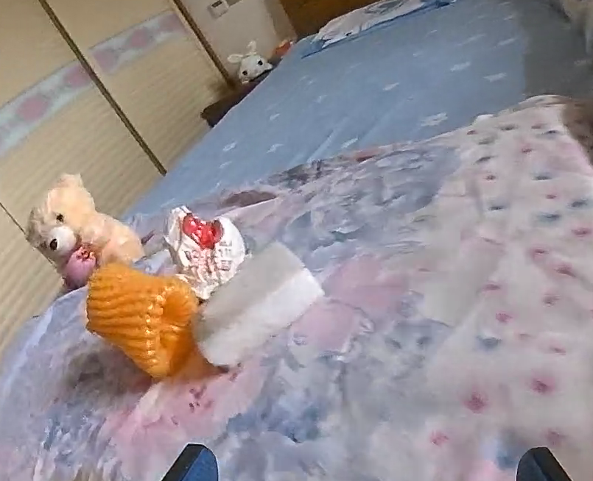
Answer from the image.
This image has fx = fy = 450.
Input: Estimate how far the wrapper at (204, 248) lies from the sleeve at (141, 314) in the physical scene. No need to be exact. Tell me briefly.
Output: It's about 8cm.
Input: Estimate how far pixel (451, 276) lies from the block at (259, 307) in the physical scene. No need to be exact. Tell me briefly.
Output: It's about 11cm.
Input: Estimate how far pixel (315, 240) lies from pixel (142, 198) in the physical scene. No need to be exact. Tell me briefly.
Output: It's about 94cm.
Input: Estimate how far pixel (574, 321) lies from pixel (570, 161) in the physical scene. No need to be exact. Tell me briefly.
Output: It's about 14cm.
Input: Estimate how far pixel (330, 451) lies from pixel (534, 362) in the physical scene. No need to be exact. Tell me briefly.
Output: It's about 9cm.
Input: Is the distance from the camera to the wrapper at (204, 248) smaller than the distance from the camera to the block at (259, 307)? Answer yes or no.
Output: No
